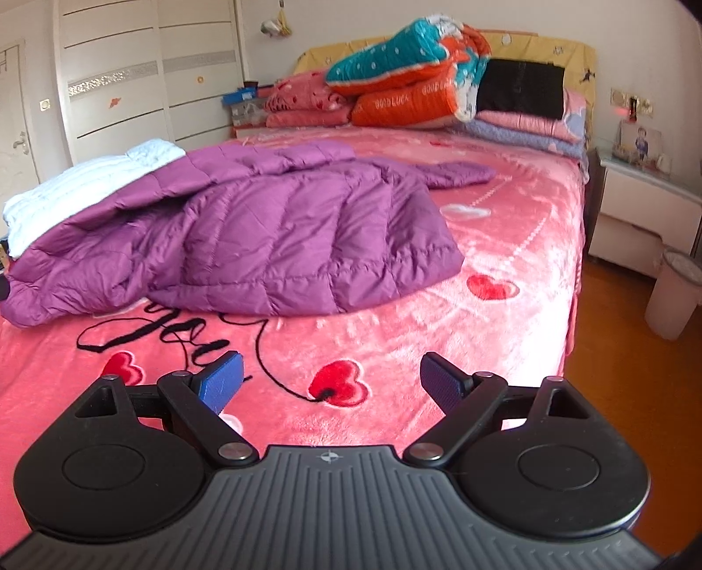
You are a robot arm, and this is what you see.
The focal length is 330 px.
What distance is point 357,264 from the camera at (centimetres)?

roughly 31.7 cm

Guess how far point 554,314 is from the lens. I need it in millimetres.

roughly 299 mm

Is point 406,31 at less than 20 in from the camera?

no

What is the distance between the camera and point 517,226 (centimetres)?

roughly 44.5 cm

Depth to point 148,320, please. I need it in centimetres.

roughly 30.8 cm

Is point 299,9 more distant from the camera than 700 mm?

yes

